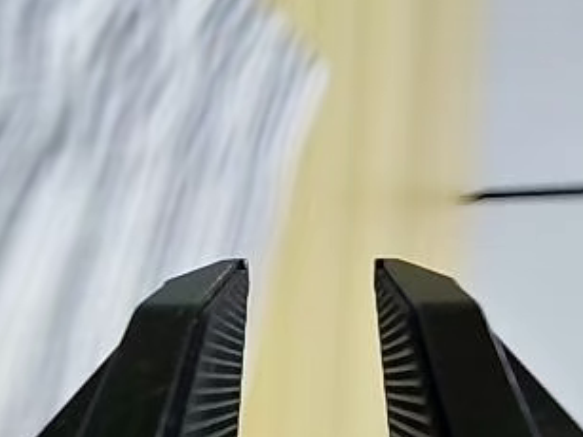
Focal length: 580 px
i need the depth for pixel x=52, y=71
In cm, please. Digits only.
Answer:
13.7
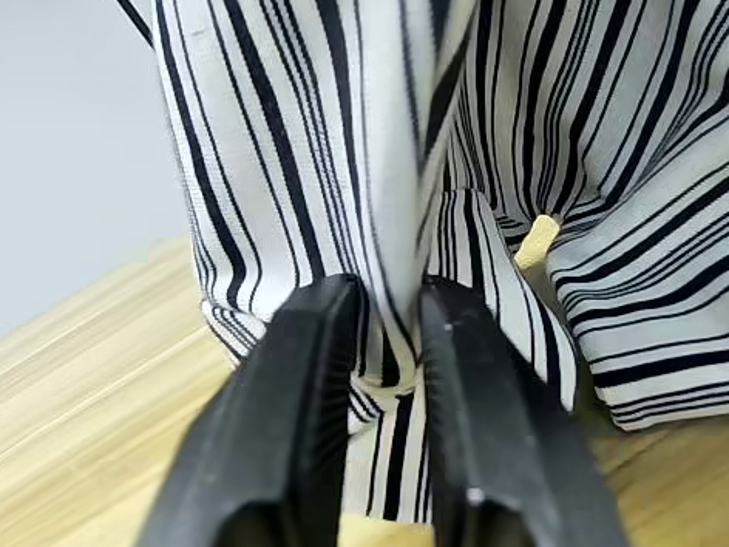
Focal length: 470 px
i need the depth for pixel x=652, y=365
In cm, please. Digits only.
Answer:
11.2
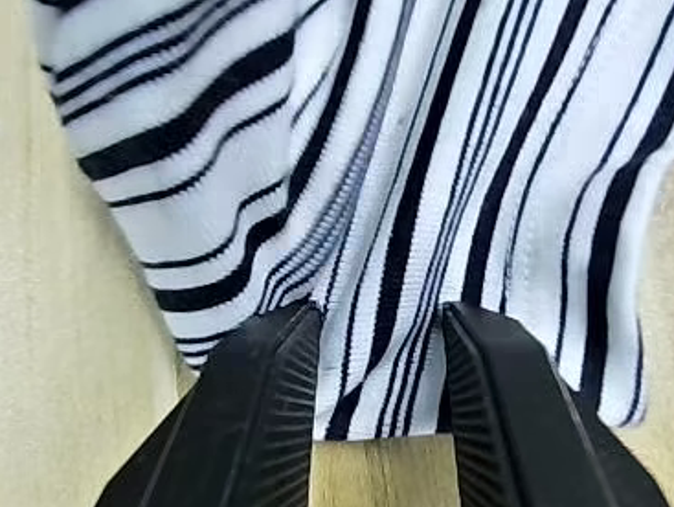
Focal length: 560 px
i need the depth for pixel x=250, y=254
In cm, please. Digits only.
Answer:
10.0
